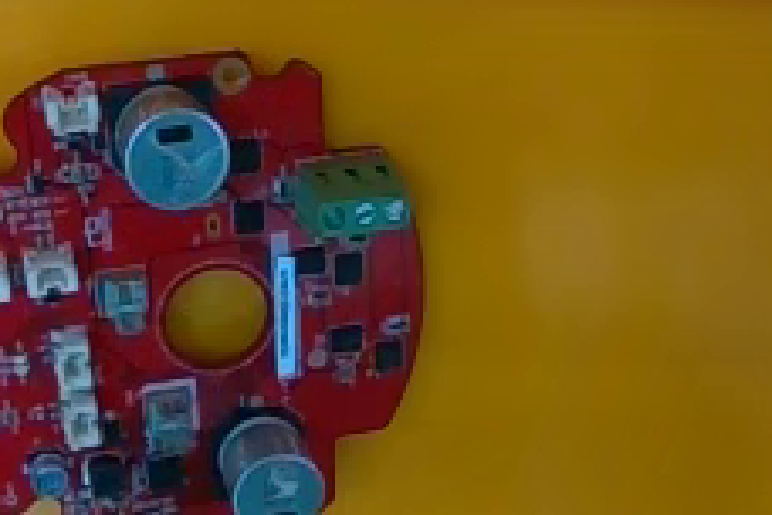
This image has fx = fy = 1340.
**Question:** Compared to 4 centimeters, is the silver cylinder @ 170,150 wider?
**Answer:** No.

